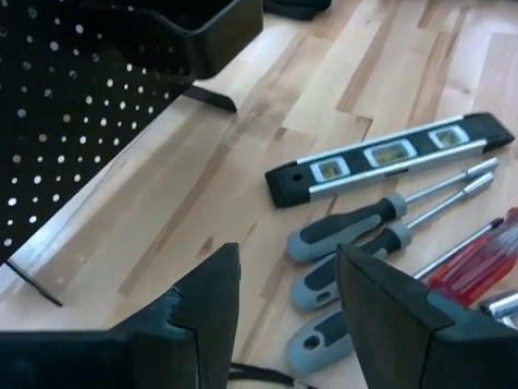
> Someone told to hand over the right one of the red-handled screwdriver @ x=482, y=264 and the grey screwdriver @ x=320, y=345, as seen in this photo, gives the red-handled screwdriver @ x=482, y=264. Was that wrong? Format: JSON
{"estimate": "no"}
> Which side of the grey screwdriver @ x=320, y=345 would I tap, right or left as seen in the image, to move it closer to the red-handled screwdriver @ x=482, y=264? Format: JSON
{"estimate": "left"}
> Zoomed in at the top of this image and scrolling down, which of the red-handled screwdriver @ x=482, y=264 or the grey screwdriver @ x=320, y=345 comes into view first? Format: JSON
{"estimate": "the red-handled screwdriver"}
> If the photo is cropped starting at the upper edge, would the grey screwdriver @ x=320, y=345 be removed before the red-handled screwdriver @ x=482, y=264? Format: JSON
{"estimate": "no"}
